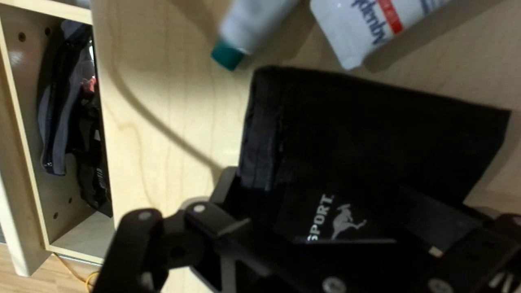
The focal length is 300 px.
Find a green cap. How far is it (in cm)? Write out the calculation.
Position in the image: (226, 55)
Opposite edges: (214, 47), (238, 63)
Apparent span = √((238 - 214)² + (63 - 47)²) = 29 px
Actual span ≈ 1.1 cm
Distance = focal length × actual span / apparent span = 300 × 1.1 / 29 = 11.4 cm
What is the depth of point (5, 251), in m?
1.499
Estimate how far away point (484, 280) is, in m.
0.074
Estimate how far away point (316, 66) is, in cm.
12.5
